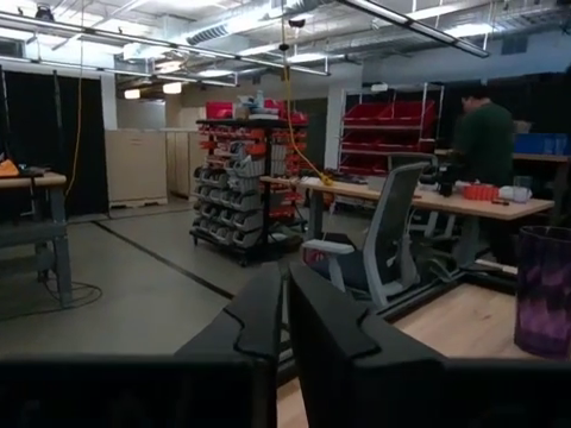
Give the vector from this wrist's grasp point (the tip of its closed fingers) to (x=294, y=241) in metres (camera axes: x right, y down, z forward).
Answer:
(0.071, 0.228, 3.316)

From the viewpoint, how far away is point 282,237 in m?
3.351

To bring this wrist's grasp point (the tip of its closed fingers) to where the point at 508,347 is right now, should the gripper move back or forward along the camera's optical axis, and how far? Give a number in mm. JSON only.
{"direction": "forward", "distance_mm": 414}

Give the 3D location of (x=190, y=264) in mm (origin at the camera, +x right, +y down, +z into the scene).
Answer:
(-767, 409, 3063)

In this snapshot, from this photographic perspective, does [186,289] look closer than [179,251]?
Yes

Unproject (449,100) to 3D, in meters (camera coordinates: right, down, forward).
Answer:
(1.626, -1.135, 3.978)

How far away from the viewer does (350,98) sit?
487.2cm

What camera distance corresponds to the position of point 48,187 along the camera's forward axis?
2.151 m

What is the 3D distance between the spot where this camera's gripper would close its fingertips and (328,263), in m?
1.721

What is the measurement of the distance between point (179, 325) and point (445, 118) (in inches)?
129.67

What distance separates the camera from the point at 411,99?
4247mm

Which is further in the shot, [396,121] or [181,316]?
[396,121]

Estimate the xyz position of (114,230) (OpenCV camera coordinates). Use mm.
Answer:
(-1850, 174, 4029)

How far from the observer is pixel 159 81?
5.088 meters

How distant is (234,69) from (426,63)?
8.197 feet

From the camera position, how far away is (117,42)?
15.936 feet

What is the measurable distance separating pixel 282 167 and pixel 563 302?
2.713m

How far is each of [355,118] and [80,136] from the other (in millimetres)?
3128

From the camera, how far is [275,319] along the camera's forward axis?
71mm

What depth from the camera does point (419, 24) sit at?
165.95 inches

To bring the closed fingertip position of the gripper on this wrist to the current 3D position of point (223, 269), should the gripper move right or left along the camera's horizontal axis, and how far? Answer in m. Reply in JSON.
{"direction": "left", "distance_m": 0.495}

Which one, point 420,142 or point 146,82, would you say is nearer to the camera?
point 420,142

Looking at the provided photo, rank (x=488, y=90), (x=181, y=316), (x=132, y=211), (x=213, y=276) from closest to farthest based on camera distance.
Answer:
(x=181, y=316), (x=213, y=276), (x=488, y=90), (x=132, y=211)

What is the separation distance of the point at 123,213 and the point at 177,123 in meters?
1.475

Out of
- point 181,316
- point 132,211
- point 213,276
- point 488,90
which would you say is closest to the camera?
point 181,316

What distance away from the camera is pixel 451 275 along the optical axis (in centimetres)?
75.3

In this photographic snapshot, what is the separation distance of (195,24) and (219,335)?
5546 millimetres
